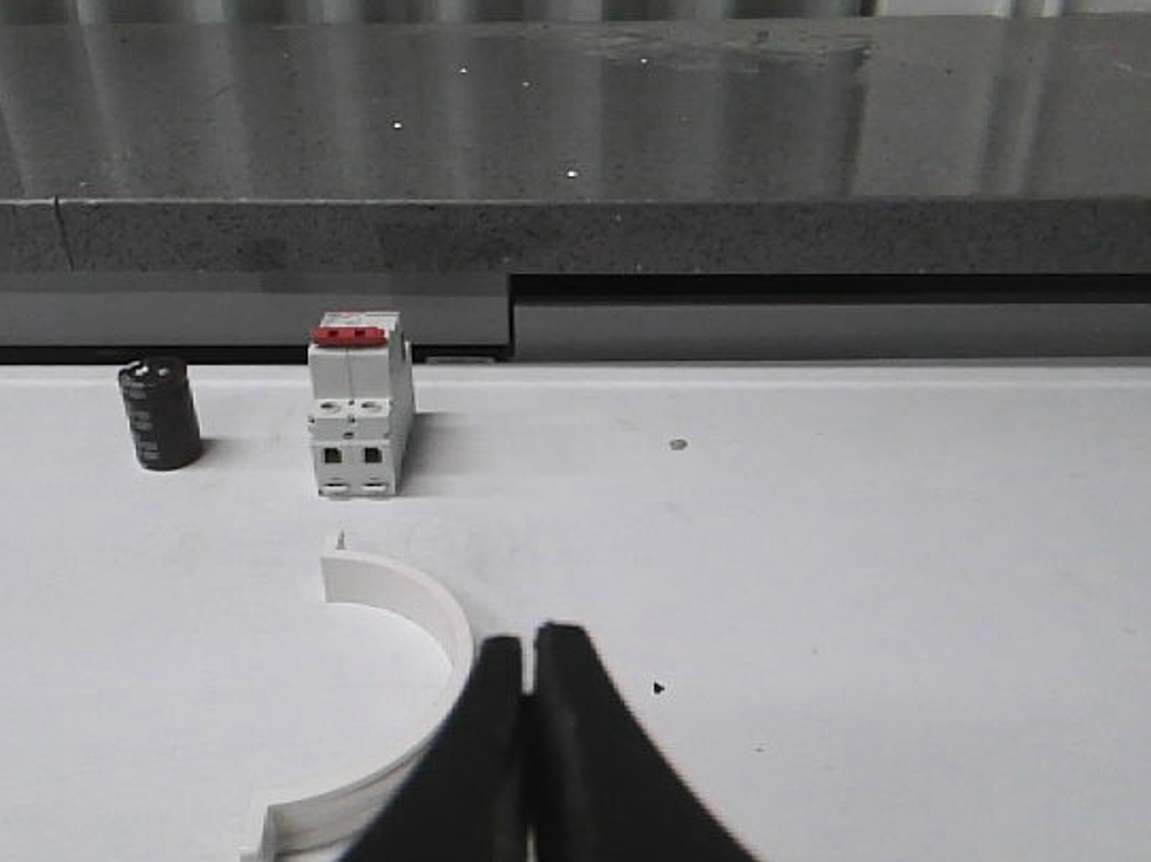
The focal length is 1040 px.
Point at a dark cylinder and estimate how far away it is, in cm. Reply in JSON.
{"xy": [153, 385], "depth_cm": 46.9}
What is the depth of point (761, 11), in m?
0.996
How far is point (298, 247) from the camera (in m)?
0.541
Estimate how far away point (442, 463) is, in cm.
49.6
